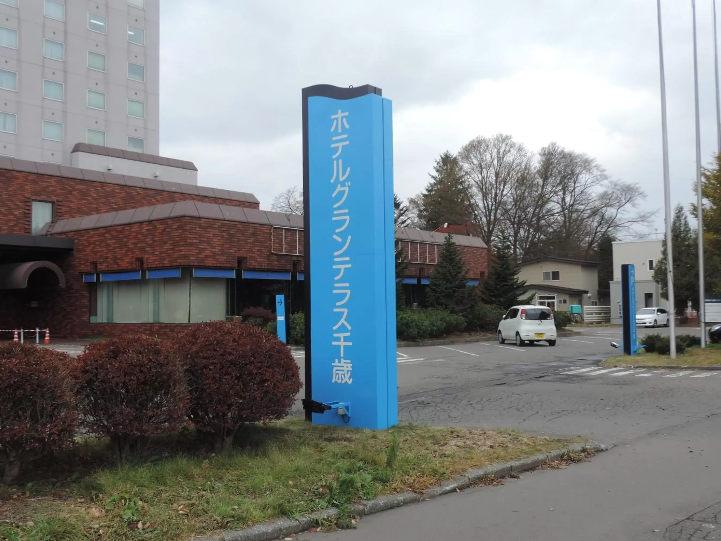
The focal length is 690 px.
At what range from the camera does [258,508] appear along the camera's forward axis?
5.30 m

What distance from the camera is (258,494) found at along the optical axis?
5.70m

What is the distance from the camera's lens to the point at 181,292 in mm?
26897

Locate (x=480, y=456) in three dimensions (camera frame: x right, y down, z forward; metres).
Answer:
(1.26, 1.96, 7.35)

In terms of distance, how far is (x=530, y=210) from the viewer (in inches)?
2206

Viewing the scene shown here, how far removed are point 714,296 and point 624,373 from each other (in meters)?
9.69

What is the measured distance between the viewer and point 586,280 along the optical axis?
2367 inches

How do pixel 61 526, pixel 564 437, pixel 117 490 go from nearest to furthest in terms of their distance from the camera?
1. pixel 61 526
2. pixel 117 490
3. pixel 564 437

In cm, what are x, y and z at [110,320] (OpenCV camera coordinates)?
(-1070, 214, 2953)

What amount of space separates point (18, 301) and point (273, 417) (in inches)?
1207

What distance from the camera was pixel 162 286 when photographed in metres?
27.5

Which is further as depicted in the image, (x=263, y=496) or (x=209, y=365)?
(x=209, y=365)

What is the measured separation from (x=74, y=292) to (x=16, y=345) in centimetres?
2687

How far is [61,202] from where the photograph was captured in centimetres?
3226

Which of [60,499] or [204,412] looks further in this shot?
[204,412]

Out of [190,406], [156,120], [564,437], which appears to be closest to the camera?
[190,406]

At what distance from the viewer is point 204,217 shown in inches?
1041

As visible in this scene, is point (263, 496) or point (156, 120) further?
point (156, 120)

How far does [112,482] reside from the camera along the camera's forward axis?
561cm

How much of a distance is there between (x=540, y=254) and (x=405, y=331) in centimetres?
3690

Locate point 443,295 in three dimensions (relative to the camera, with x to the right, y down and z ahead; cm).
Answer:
(409, 124, 3419)

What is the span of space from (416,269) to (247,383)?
1160 inches

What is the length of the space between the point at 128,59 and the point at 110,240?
2716cm
